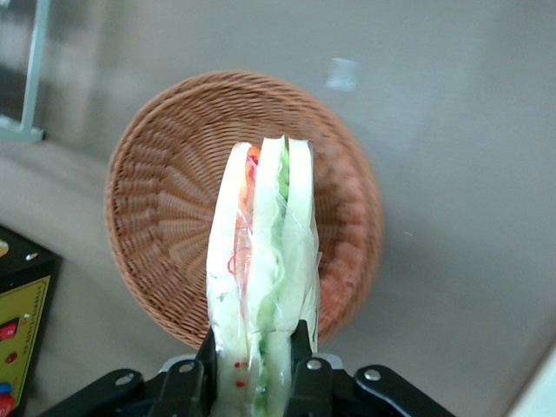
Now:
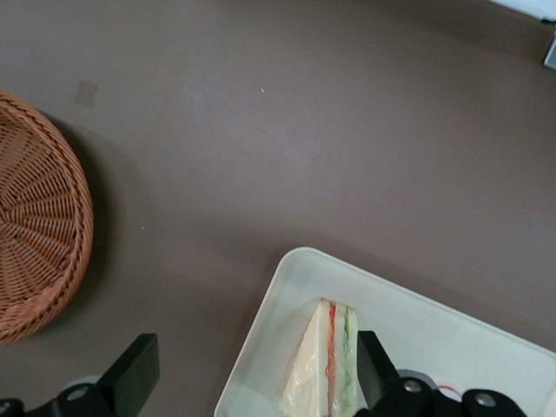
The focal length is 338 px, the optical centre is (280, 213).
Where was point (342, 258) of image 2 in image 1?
out of view
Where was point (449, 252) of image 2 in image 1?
out of view
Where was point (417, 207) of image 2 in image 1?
out of view
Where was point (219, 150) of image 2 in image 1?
[523, 138]
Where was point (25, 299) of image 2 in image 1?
hidden
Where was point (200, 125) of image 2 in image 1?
[497, 106]
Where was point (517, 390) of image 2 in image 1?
out of view
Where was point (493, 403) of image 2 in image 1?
on the gripper
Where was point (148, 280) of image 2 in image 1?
[412, 294]
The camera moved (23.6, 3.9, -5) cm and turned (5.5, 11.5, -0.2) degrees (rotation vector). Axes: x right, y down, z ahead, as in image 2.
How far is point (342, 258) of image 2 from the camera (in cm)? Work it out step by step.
Same point in image 1: out of view, so can't triangulate
Depth by eye ≈ 41.3 cm
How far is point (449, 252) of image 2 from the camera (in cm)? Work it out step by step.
Same point in image 1: out of view, so can't triangulate
Depth by eye ≈ 40.8 cm
